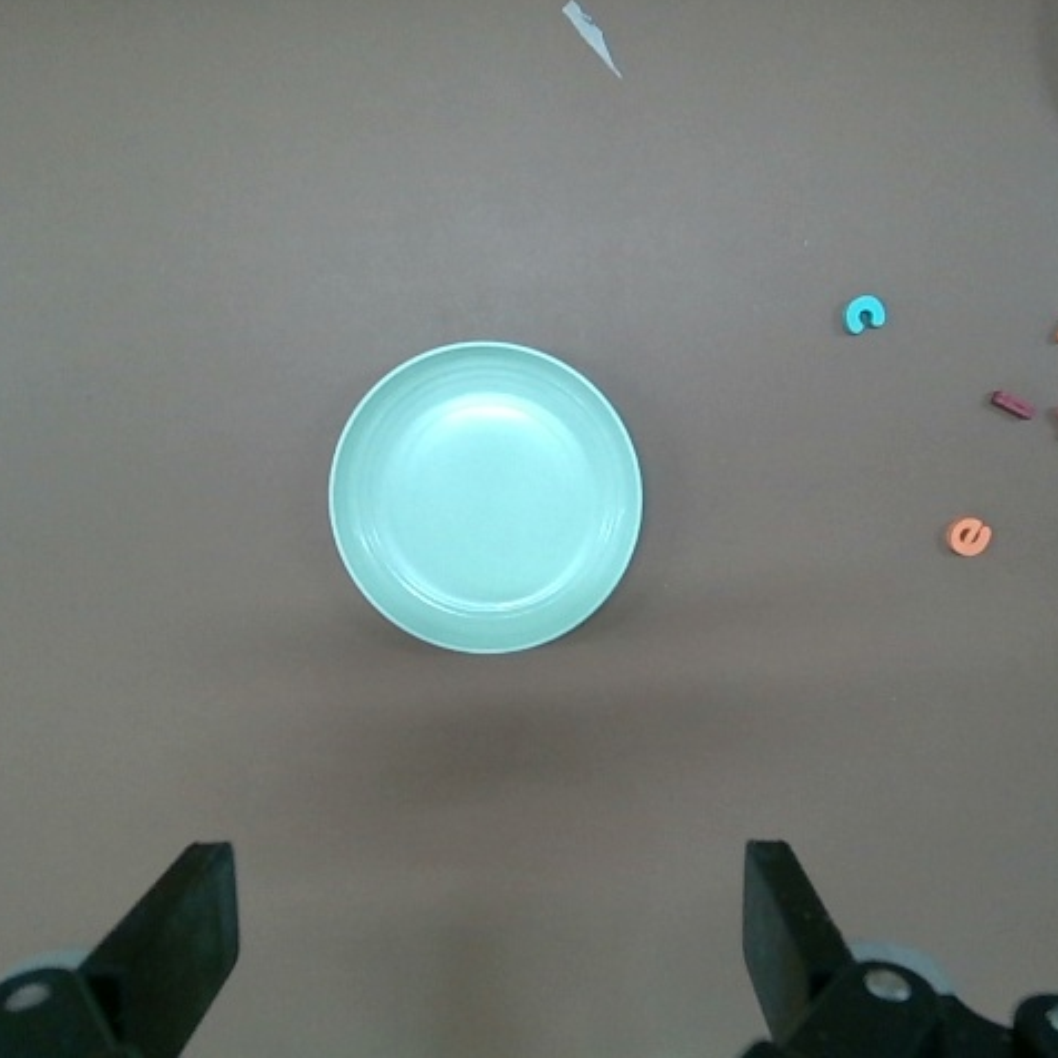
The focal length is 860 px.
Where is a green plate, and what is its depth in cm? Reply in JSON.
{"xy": [483, 490], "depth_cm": 56.2}
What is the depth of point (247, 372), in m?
0.555
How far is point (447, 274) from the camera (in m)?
0.548
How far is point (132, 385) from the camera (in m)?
0.556
